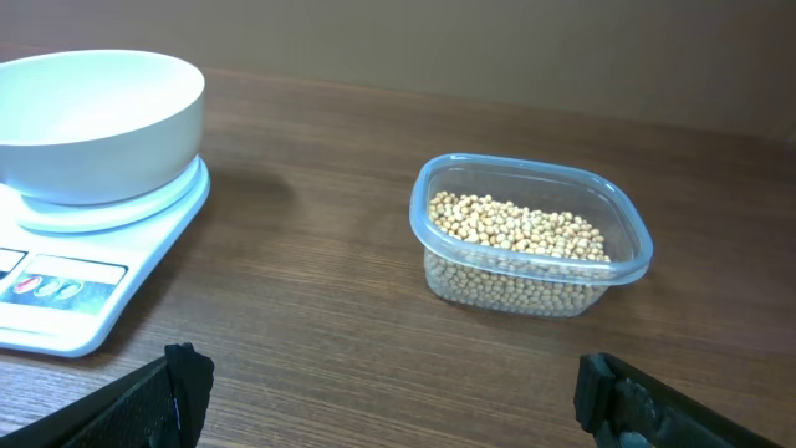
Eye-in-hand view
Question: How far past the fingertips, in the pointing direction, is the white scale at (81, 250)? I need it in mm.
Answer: roughly 176 mm

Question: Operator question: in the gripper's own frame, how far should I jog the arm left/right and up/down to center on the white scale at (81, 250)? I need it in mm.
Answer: 222 mm left and 64 mm down

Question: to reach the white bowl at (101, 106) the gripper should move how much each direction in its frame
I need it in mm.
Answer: 268 mm left, 17 mm up and 300 mm forward

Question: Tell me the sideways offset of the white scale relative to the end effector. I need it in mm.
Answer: 222 mm left

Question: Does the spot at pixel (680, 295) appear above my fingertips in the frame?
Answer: yes

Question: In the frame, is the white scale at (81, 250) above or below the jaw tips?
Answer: above

